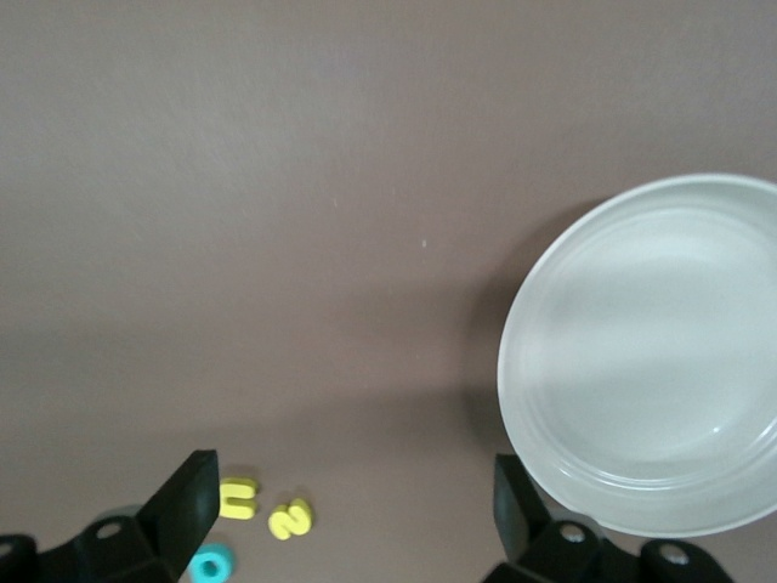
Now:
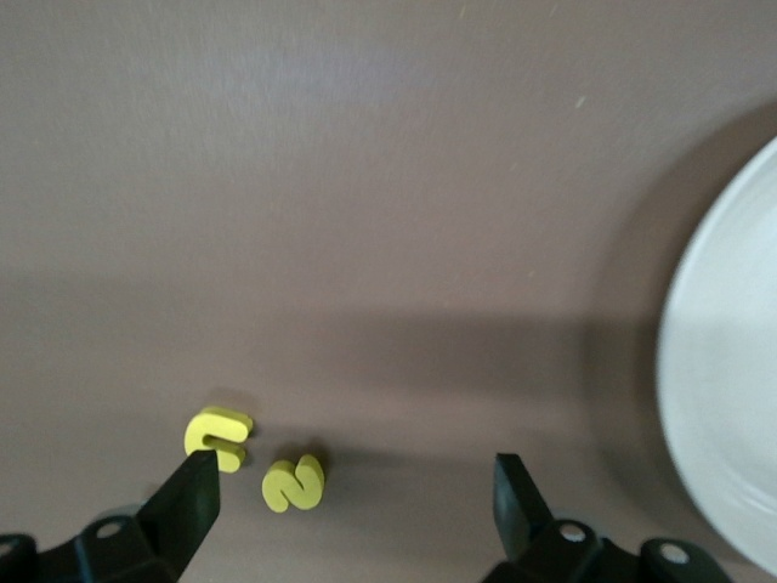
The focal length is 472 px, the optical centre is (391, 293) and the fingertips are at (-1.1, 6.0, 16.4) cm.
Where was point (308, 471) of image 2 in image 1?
[297, 509]
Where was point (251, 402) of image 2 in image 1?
[253, 469]
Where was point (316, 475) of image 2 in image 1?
[304, 511]
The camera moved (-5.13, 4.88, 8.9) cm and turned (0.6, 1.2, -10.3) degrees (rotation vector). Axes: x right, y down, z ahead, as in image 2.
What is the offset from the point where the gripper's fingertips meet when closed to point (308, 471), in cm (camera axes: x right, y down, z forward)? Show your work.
In image 1: (297, 509)
Lens distortion: small
With the camera's turn undone = (297, 509) rotated by (-0.6, -1.2, 10.3) degrees = (248, 495)
Parallax in x = 248 - 308 = -60 px
Pixels from centre = 248 - 391 = -143 px
Depth = (focal length * move right - pixels from centre * move ahead) / parallax = (472 * (-5.13) - (-143) * 8.9) / (-60) = (-2421.36 - (-1272.7)) / (-60) = -1148.66 / (-60) = 19.1 cm
Right of the camera = (x - centre x) * depth / focal length = (308 - 391) * 19.1 / 472 = -3.4 cm
Down from the camera = (y - centre y) * depth / focal length = (471 - 293) * 19.1 / 472 = 7.2 cm
From the fingertips = (right, down, depth) - fingertips = (-3.4, 7.2, 19.1) - (-1.1, 6.0, 16.4) = (-2.3, 1.2, 2.7) cm
Between the fingers? no
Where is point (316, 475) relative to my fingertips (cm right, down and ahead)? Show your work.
In image 1: (304, 511)
Lens distortion: small
With the camera's turn undone = (304, 511) rotated by (-0.6, -1.2, 10.3) degrees = (255, 498)
Parallax in x = 255 - 316 = -61 px
Pixels from centre = 255 - 391 = -136 px
Depth = (focal length * move right - pixels from centre * move ahead) / parallax = (472 * (-5.13) - (-136) * 8.9) / (-61) = (-2421.36 - (-1210.4)) / (-61) = -1210.96 / (-61) = 19.9 cm
Right of the camera = (x - centre x) * depth / focal length = (316 - 391) * 19.9 / 472 = -3.2 cm
Down from the camera = (y - centre y) * depth / focal length = (475 - 293) * 19.9 / 472 = 7.7 cm
From the fingertips = (right, down, depth) - fingertips = (-3.2, 7.7, 19.9) - (-1.1, 6.0, 16.4) = (-2.1, 1.7, 3.5) cm
Between the fingers? no
